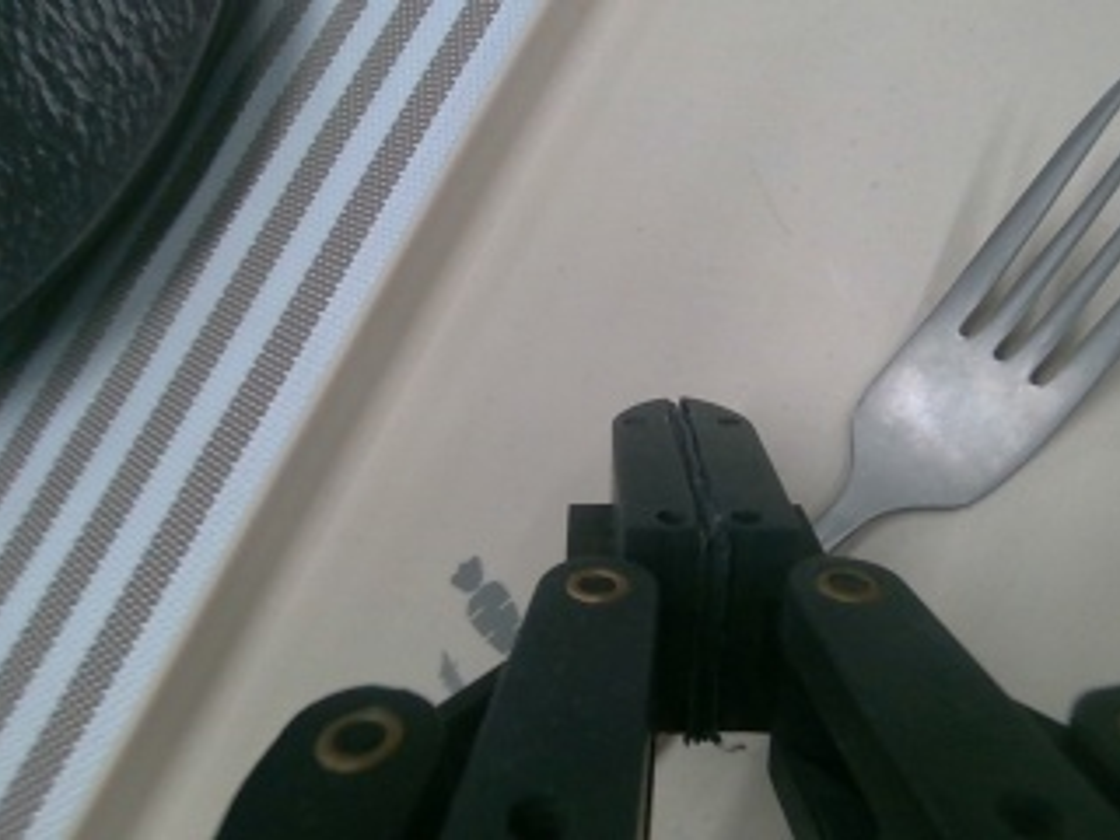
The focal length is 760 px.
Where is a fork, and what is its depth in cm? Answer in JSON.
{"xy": [985, 383], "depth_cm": 11.1}
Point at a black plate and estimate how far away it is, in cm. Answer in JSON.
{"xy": [19, 96], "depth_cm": 23.8}
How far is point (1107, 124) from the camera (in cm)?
11.7
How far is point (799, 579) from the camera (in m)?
0.070
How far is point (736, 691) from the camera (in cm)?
7.7
